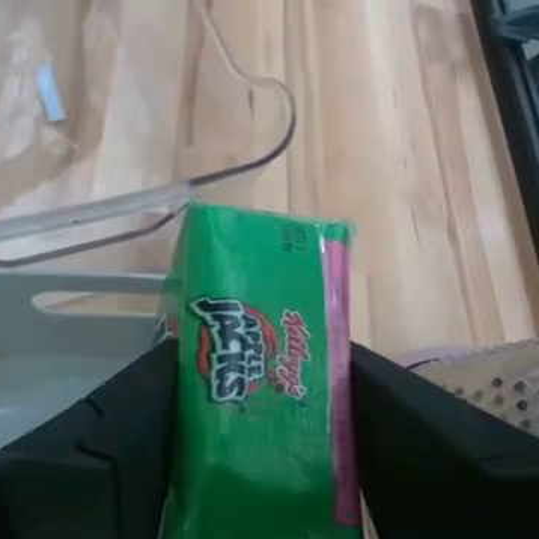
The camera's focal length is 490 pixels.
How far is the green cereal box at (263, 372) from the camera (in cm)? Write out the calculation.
Real size ~ 3.1 cm
Opposite edges: (179, 372), (348, 372)
Size in pixels = 348 - 179 = 169 px
Depth = focal length * real size / size in pixels = 490 * 3.1 / 169 = 9.0 cm
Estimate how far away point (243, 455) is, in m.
0.08
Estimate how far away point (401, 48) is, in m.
0.38
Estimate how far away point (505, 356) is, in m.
0.19
